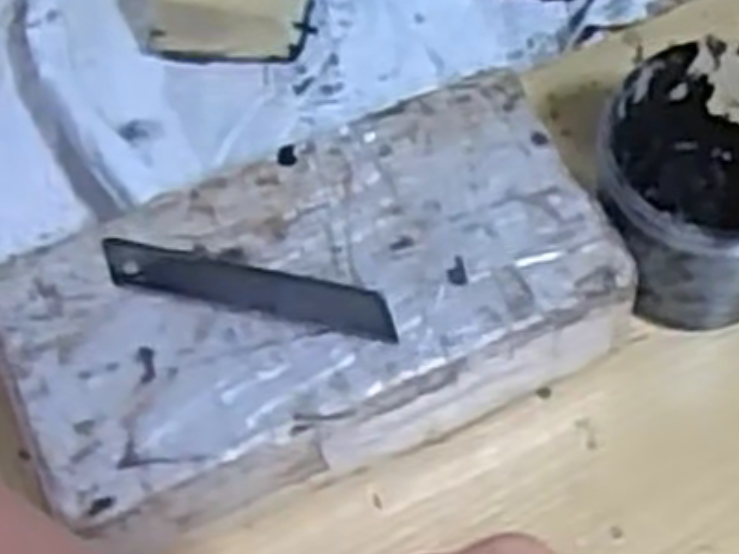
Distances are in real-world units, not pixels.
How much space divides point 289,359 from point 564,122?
0.588ft

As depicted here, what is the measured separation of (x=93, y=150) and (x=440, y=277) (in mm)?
162

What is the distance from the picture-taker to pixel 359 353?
1.553 ft

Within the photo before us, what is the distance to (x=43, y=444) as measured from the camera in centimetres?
46.6

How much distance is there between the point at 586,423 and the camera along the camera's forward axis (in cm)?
52.7

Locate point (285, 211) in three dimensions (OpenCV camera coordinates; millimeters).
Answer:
(-28, -22, 499)

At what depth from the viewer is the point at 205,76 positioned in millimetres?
624

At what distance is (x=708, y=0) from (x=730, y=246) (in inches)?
6.52

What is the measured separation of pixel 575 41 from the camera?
0.623 metres

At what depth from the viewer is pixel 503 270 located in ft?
1.593

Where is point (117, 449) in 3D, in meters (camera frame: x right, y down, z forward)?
(-0.079, 0.054, 0.463)

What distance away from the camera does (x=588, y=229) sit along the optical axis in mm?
496

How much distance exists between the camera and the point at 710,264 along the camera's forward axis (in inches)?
19.56

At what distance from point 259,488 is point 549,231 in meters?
0.129

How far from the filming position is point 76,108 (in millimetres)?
576

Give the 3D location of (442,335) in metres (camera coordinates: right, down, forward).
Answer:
(0.024, 0.019, 0.477)

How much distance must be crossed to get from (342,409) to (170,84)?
0.693 feet
